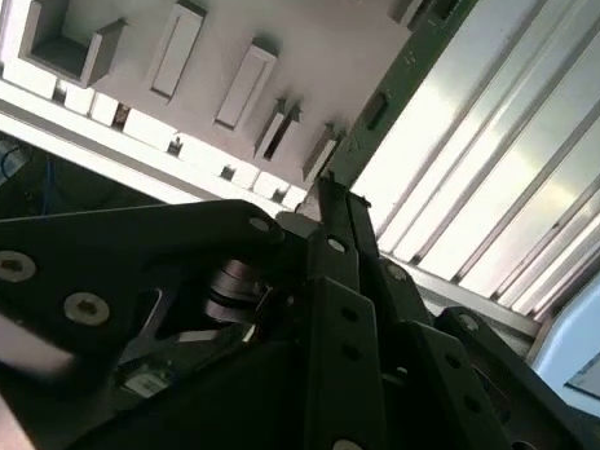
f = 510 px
depth check: pixel [570, 145] vs pixel [371, 18], which is farther
Answer:
pixel [570, 145]
What's the length of the vector from pixel [135, 286] to pixel [254, 237] (metres)?
Answer:
0.035
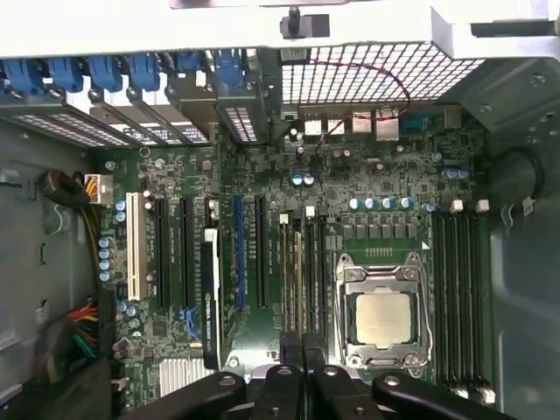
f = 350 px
depth check: pixel [144, 42] vs pixel [546, 129], which is farther
Answer:
pixel [546, 129]
What's the length of the vector from pixel [144, 42] to pixel [311, 254] (metres)?
Answer:
0.196
